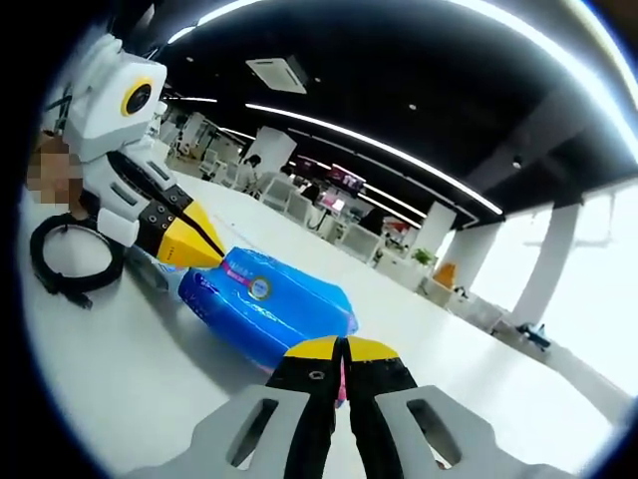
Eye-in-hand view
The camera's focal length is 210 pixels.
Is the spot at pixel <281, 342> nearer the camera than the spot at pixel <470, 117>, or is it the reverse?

the spot at pixel <281, 342>

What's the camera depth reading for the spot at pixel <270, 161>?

about 4405 mm

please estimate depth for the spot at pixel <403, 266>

about 2636 mm

